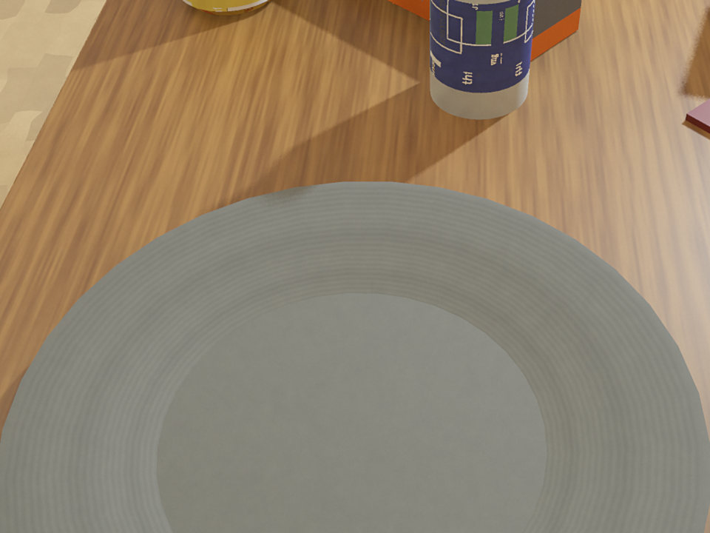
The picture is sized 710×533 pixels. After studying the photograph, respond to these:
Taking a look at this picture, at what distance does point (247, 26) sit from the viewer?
52.0cm

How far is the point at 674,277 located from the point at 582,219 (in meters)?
0.045

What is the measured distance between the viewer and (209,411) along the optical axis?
34.0 centimetres

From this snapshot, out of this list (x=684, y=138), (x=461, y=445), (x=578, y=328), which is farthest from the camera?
(x=684, y=138)

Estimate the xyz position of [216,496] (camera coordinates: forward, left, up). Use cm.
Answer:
(31.7, 4.5, -7.5)

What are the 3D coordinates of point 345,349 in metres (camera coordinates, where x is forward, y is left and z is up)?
(0.356, 0.004, -0.030)

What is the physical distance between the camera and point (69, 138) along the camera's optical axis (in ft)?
1.510

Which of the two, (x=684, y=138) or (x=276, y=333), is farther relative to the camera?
(x=684, y=138)

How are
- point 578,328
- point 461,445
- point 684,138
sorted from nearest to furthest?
point 461,445 → point 578,328 → point 684,138

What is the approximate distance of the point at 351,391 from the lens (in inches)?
13.49

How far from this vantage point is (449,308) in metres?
0.366

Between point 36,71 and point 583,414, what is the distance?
152.4cm

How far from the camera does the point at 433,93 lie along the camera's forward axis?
46.2cm

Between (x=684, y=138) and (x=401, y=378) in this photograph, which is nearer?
(x=401, y=378)

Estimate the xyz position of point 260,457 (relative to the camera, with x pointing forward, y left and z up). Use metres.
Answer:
(0.326, 0.032, -0.064)

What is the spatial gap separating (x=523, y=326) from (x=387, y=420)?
0.062m

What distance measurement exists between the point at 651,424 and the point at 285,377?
0.413ft

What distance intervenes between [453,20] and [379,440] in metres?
0.192

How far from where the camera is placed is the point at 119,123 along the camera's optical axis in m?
0.466

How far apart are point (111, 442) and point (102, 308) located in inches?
2.20

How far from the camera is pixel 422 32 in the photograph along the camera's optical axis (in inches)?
19.89

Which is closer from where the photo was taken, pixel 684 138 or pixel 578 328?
pixel 578 328

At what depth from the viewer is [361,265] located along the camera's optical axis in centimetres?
38.0
